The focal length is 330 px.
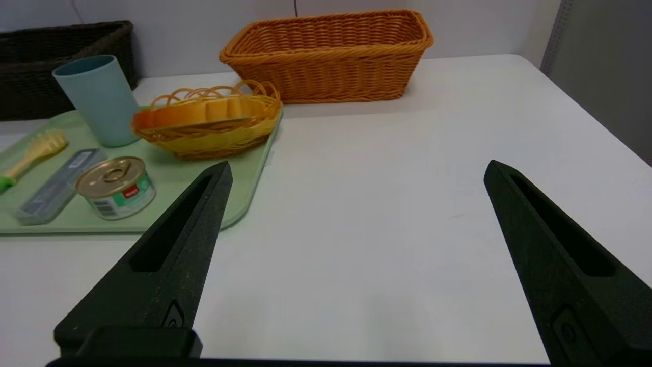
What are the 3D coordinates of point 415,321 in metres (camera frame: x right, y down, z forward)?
(0.060, 0.094, 0.228)

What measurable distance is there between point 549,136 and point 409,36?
0.27 m

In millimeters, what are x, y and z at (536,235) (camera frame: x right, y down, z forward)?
(55, 13, 86)

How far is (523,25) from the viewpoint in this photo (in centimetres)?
56.1

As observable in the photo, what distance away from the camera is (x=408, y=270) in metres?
0.26

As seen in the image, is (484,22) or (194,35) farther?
(194,35)

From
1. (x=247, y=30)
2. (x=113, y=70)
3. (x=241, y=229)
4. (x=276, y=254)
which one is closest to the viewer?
(x=276, y=254)

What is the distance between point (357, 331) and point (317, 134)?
0.27 meters

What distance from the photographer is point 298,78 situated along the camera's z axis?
0.47 m

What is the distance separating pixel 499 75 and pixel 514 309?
425mm

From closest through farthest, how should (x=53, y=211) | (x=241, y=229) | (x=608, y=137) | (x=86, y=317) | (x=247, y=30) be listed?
(x=86, y=317) < (x=241, y=229) < (x=53, y=211) < (x=608, y=137) < (x=247, y=30)

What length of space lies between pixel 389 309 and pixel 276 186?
7.11 inches

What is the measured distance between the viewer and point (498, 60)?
0.57 m

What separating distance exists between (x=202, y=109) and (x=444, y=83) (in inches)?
14.60

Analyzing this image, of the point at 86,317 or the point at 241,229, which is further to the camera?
the point at 241,229

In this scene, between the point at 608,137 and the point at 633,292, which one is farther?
the point at 608,137

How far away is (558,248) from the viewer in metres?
0.08

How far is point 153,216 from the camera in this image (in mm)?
338

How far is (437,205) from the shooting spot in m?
0.31

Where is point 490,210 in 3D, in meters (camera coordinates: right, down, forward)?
(0.149, 0.022, 0.302)

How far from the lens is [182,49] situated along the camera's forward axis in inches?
24.90

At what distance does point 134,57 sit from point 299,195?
53.8 cm

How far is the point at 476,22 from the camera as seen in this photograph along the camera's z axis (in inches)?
22.17
